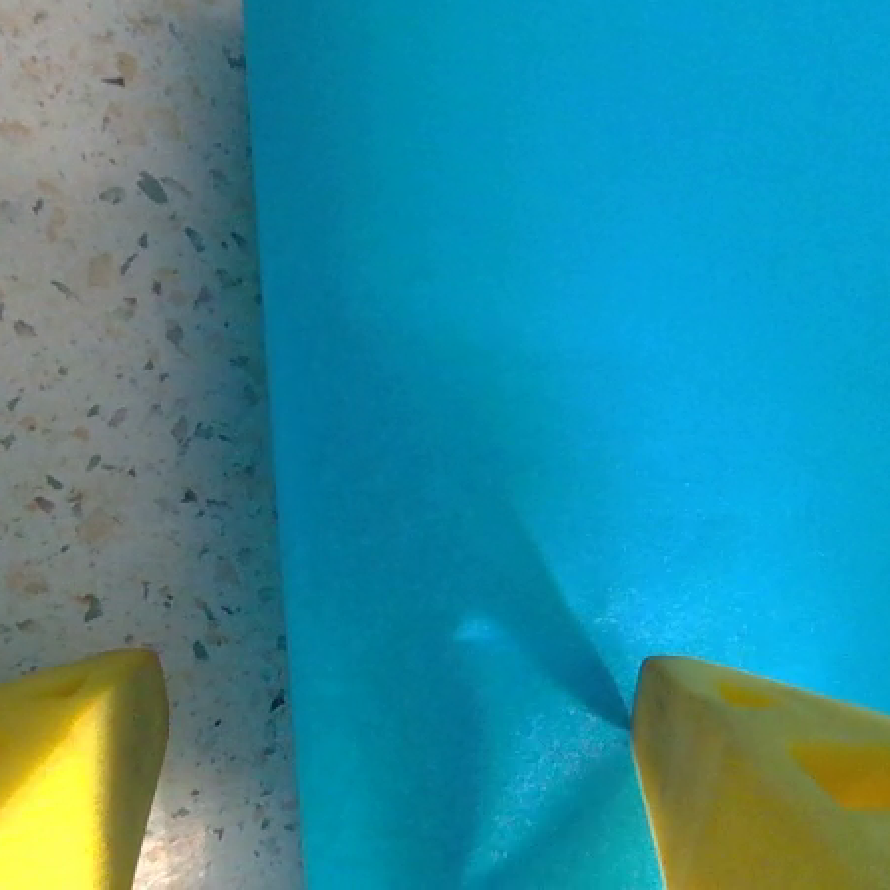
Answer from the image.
<question>Quick one: in the hand's frame, is the blue sheet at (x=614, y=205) up or down from the tool line, and how far? Use mm. Number only. Count down as positive.</question>
<answer>-51</answer>
<question>In the direction the gripper is pointing, how far off is the blue sheet? Use mm. Number only.</question>
<answer>37</answer>
<question>Does the blue sheet appear on the left or right relative to the tool tip?</question>
<answer>right</answer>
